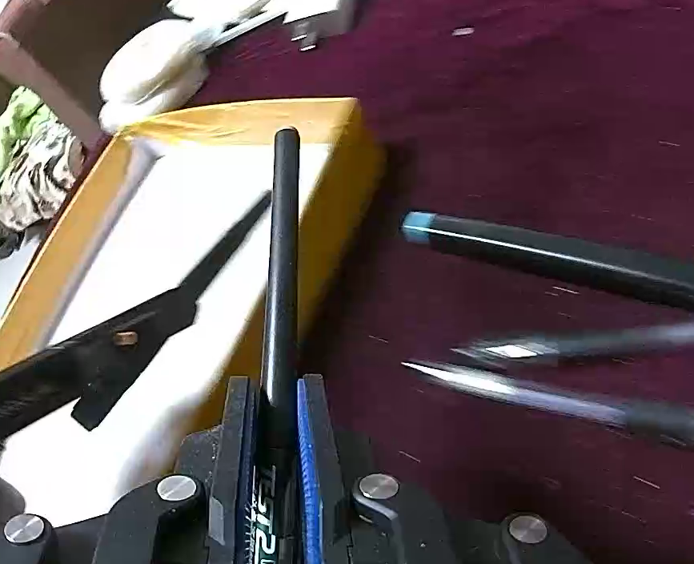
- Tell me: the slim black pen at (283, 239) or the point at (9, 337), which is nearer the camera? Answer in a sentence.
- In the depth comparison of the slim black pen at (283, 239) and the point at (9, 337), the closer one is the slim black pen at (283, 239).
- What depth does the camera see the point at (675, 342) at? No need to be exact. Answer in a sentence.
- From the viewpoint of this photo, the point at (675, 342) is 15 cm away.
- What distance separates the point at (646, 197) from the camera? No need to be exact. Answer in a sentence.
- The camera sees the point at (646, 197) at a depth of 18 cm.
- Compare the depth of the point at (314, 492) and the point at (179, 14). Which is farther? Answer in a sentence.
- Between the point at (314, 492) and the point at (179, 14), the greater distance from the camera belongs to the point at (179, 14).
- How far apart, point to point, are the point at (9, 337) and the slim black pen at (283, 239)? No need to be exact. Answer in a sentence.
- The distance of the point at (9, 337) from the slim black pen at (283, 239) is about 26 cm.
